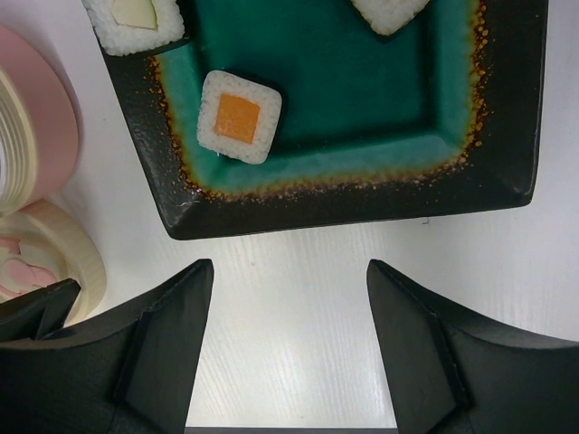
Say the depth of the surface at (435, 226). Round it.
Answer: It's 0.22 m away.
At what distance from the camera does the surface at (361, 178) appear? Round it.
Answer: 0.19 m, roughly.
The tray @ (488, 172) is how far from the camera? Round it.
Answer: Its depth is about 0.18 m.
What's the spatial distance between the surface at (224, 80) and the tray @ (488, 172)? Round it.
Answer: ~0.14 m
Answer this for the image: the surface at (39, 191) closer to the camera than the surface at (464, 81)? Reply YES or NO.
Answer: NO
